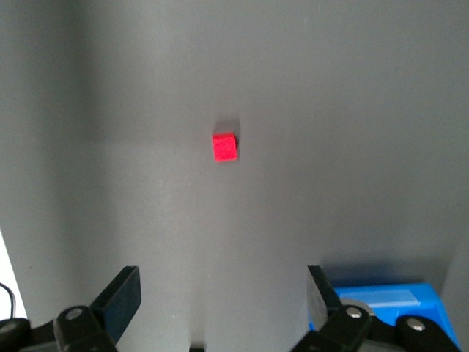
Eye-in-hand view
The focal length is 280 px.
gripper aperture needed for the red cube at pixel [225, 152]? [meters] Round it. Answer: Looks like 0.04 m.
